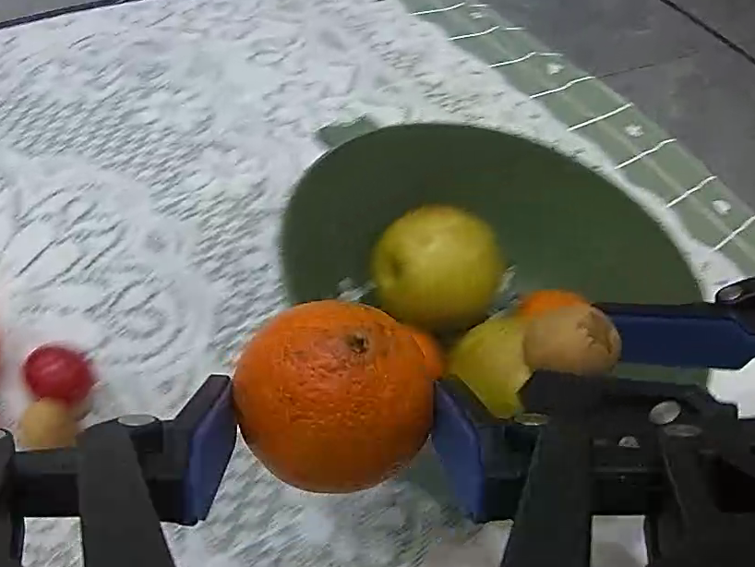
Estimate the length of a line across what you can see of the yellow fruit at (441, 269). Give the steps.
True size: about 6.3 cm
Endpoints: (377, 242), (497, 293)
Apparent size = sqrt((497 - 377)^2 + (293 - 242)^2) = 130 px
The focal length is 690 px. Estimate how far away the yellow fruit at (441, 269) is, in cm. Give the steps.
Distance from the camera = focal length * true size / apparent size = 690 * 6.3 / 130 = 33.4 cm
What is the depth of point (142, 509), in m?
0.08
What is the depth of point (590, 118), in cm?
54.5
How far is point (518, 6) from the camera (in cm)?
175.1
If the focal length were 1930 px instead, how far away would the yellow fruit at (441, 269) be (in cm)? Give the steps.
Distance from the camera = focal length * true size / apparent size = 1930 * 6.3 / 130 = 93.5 cm
